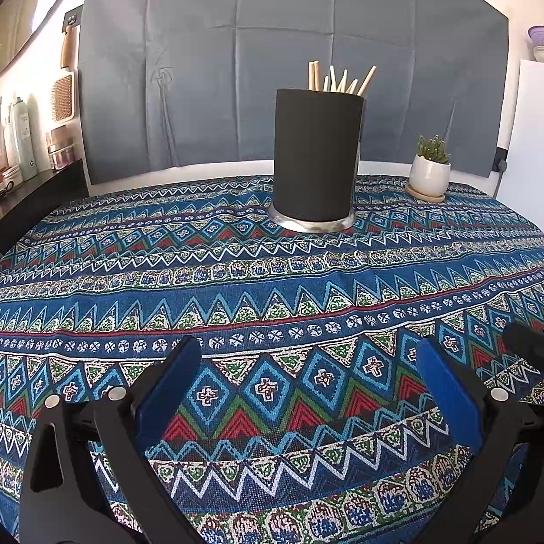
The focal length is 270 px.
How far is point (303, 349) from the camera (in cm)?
18.0
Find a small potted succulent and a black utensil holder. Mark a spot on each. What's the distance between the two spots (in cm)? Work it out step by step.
Small potted succulent: at (430, 171), depth ≈ 42.7 cm
Black utensil holder: at (317, 153), depth ≈ 26.9 cm
Offset in the image plane ≈ 21.8 cm
Depth offset = 42.7 − 26.9 = 15.8 cm
Distance = √(offset in the image plane² + depth offset²) = √(21.8² + 15.8²) = 26.9 cm
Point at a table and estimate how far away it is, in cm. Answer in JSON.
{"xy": [91, 292], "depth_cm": 19.7}
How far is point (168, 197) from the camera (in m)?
0.390
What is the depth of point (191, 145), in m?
0.501
